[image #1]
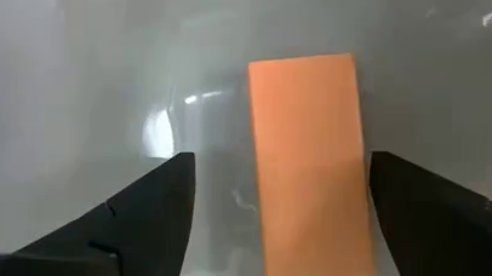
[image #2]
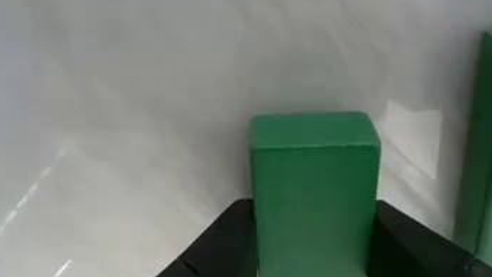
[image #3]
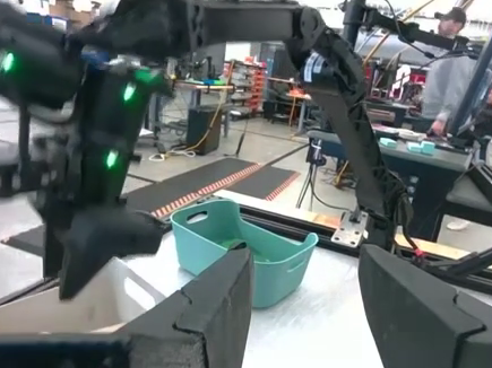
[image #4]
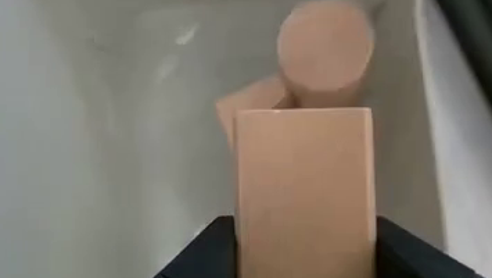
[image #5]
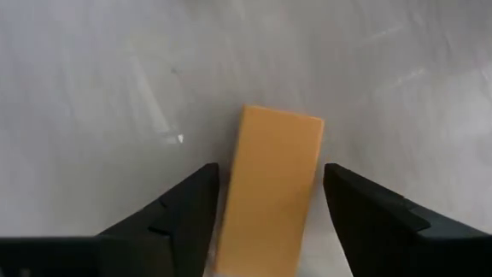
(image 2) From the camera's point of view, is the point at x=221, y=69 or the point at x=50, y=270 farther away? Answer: The point at x=50, y=270.
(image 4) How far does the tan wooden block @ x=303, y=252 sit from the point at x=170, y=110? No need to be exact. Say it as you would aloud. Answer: Fourteen centimetres.
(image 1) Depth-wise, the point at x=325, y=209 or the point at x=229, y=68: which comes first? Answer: The point at x=325, y=209.
